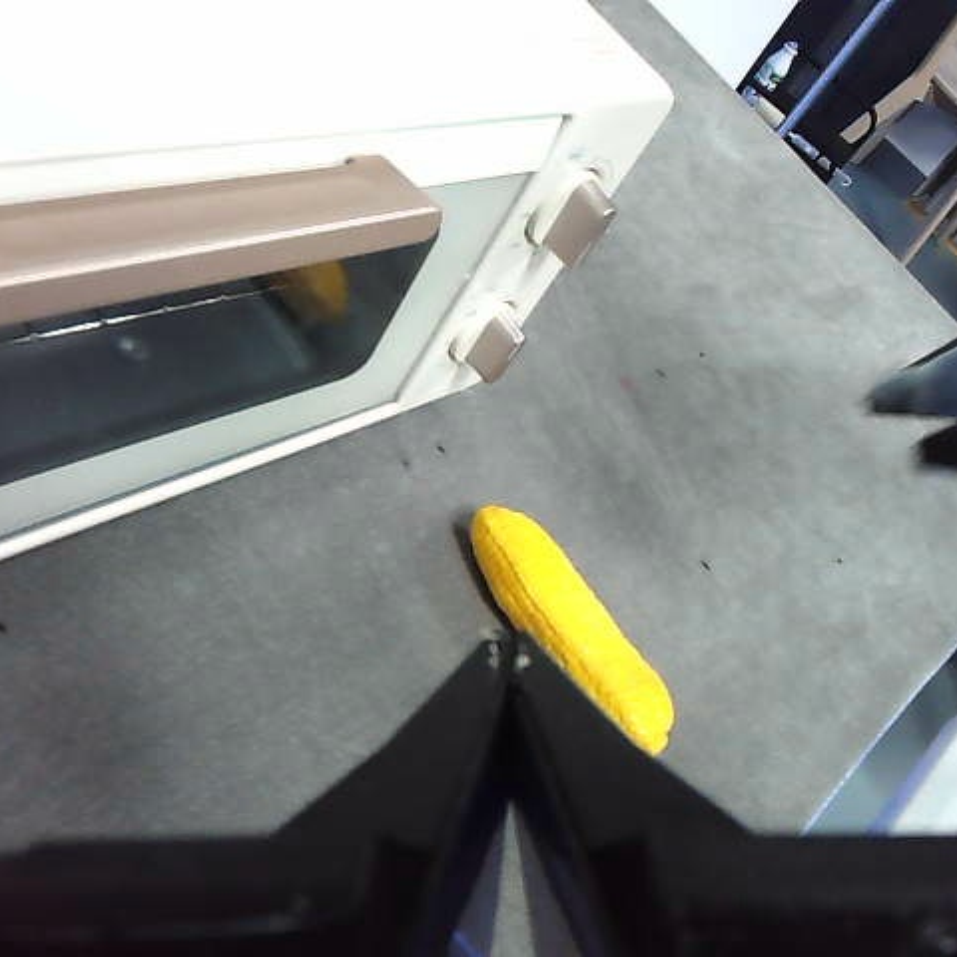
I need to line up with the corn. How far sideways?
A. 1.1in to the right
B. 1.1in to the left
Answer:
A
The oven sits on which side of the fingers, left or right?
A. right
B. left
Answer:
B
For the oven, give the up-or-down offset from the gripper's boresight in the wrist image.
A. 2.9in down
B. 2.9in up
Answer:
B
